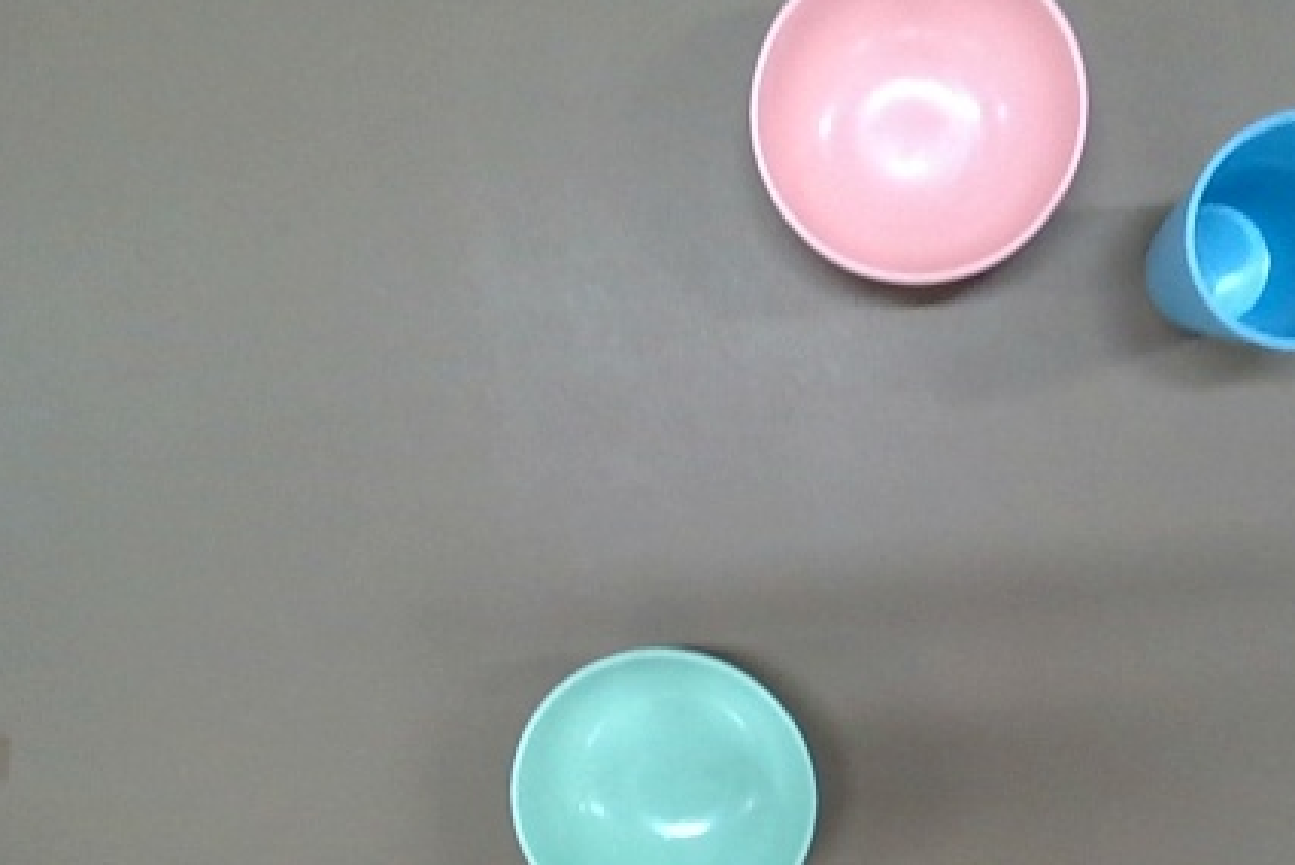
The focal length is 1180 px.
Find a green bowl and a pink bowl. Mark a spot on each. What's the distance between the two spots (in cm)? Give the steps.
Green bowl: pixel (659, 775), depth ≈ 56.3 cm
Pink bowl: pixel (923, 83), depth ≈ 50.5 cm
Difference in the image plane ≈ 33.0 cm
Depth difference = 56.3 - 50.5 = 5.8 cm
Straight-line distance = sqrt(difference in the image plane^2 + depth difference^2) = sqrt(33.0^2 + 5.8^2) = 33.5 cm
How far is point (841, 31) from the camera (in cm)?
49.2
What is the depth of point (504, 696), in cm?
57.0
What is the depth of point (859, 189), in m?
0.51
